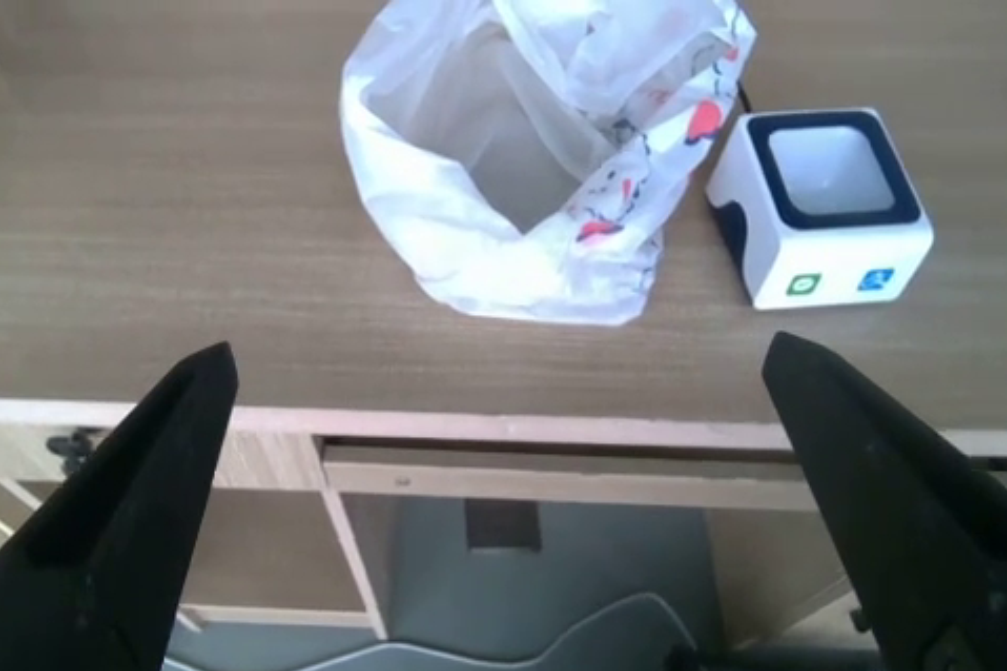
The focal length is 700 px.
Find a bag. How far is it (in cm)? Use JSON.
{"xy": [532, 112], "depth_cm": 51.9}
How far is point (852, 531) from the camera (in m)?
0.102
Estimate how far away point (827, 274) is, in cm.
40.8
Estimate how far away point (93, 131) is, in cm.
52.3
